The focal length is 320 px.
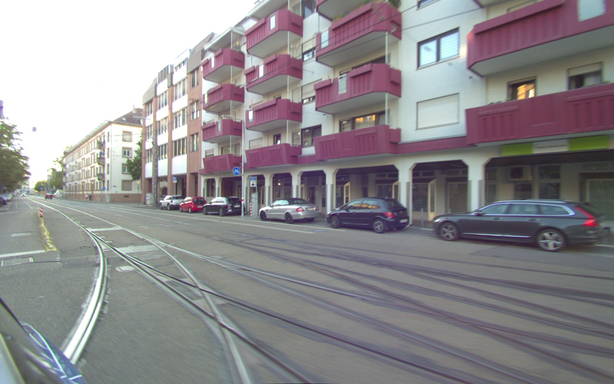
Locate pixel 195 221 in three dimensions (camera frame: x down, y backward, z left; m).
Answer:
(1.75, -18.80, 6.32)

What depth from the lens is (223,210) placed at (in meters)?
24.0

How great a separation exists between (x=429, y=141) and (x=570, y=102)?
5015 millimetres

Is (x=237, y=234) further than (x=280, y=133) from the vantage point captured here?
No

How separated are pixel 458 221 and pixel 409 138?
5.39m

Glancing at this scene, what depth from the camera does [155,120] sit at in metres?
43.6

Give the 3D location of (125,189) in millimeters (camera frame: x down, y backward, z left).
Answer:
(-303, -63121, 34960)

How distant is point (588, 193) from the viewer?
13.2 meters

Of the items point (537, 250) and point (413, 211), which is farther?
point (413, 211)

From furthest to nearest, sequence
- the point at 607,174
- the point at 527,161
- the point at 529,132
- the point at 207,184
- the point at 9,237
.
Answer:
the point at 207,184
the point at 527,161
the point at 607,174
the point at 9,237
the point at 529,132

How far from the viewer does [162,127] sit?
4253 centimetres

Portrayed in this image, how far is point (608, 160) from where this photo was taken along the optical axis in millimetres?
12959

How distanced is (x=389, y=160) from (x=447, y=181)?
4234mm

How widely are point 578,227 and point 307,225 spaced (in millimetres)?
11195

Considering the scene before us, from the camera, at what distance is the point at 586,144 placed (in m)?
10.4

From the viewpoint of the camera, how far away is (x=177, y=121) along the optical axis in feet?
145

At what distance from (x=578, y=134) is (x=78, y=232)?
1896 cm

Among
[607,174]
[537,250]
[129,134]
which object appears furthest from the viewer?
[129,134]

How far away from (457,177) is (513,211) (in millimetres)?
7634

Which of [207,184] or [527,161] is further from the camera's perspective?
[207,184]

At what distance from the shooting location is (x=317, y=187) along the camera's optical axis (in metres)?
25.6

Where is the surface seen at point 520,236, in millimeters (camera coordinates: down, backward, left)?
(1335, -9659, -6607)

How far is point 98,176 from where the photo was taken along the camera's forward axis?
71773 mm
